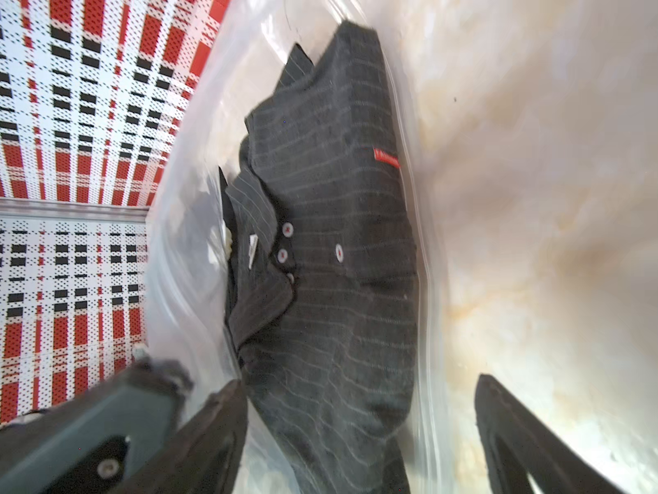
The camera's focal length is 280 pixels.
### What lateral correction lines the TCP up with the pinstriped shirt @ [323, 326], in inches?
left by 1.0in

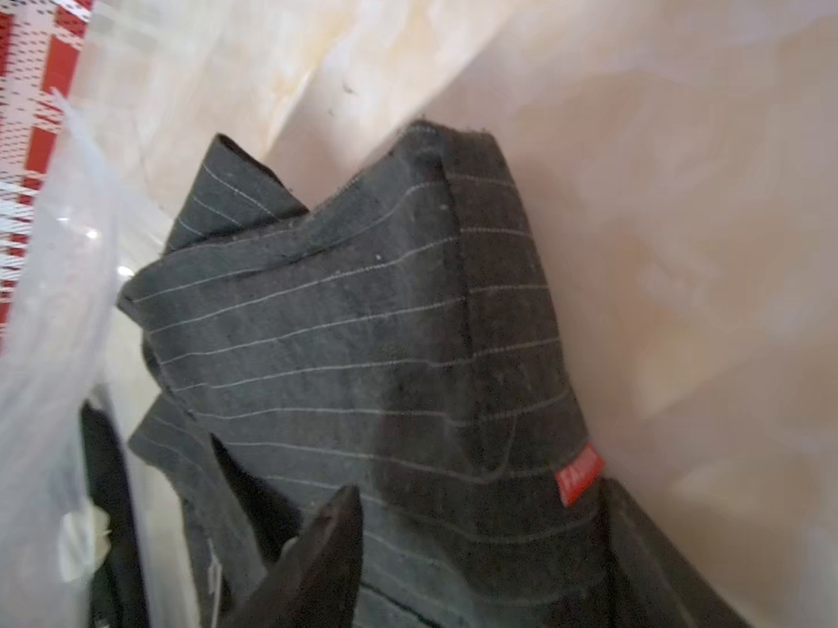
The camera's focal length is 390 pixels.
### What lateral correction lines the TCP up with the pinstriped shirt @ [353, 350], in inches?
left by 1.4in

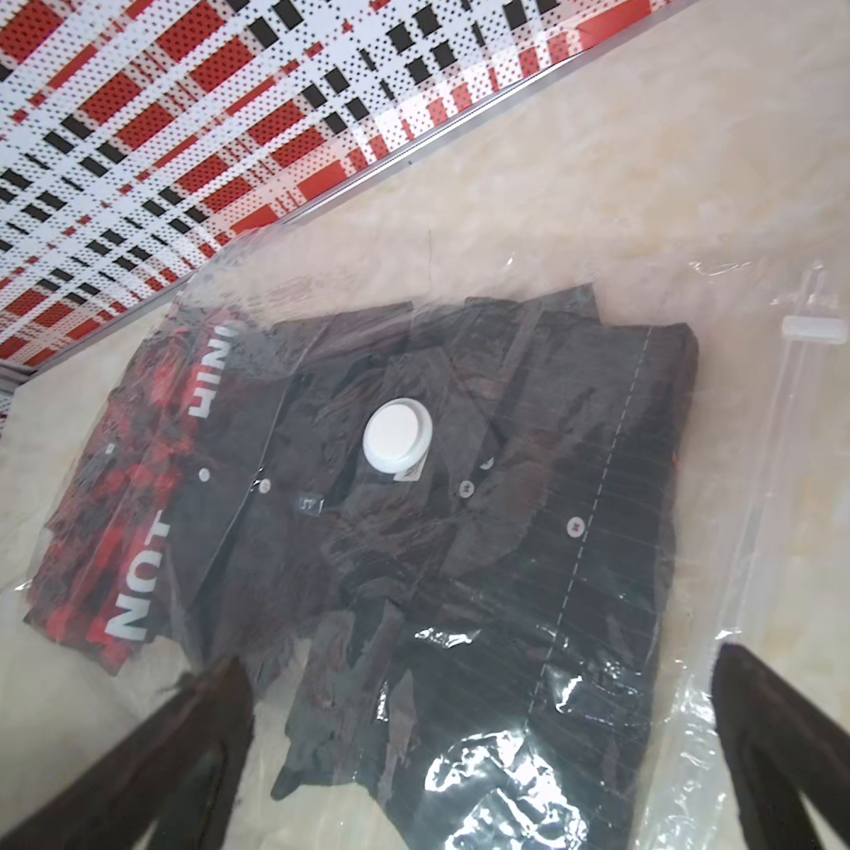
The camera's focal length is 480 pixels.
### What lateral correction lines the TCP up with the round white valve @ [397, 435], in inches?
left by 2.3in

